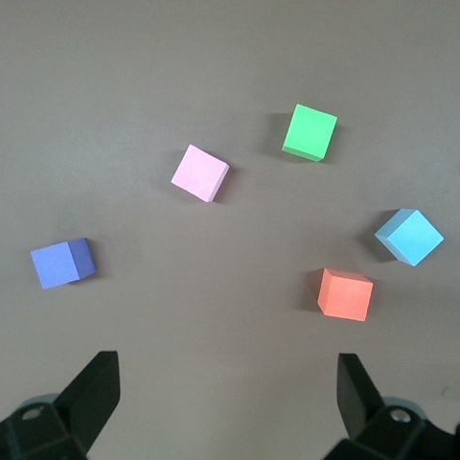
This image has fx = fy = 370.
The arm sets a ruler down so it separates the pink cube at x=200, y=172 from the blue cube at x=408, y=235. Which side of the ruler is the blue cube at x=408, y=235 on in the image, left or right?
right
Suppose the pink cube at x=200, y=172 leans over sideways onto the green block at x=310, y=129. Which side of the pink cube at x=200, y=172 should be propped, right or left, camera's view?
right
To shift the view from the green block at x=310, y=129 toward the blue cube at x=408, y=235, should the camera pan left or right?
right
Suppose the image were accidentally flipped top-to-bottom. On which side of centre would the orange block at x=345, y=294 then be, right or left?
right
